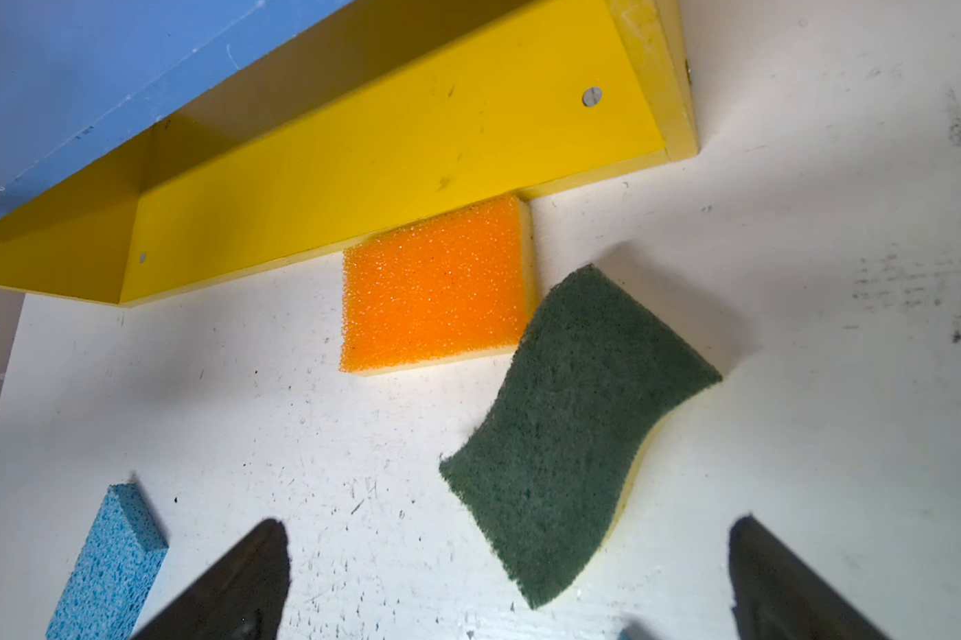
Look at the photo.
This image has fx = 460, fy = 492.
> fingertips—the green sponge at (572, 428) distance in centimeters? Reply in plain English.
Approximately 9.1 centimetres.
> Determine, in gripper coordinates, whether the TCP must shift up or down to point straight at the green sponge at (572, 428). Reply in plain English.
The gripper should go down.
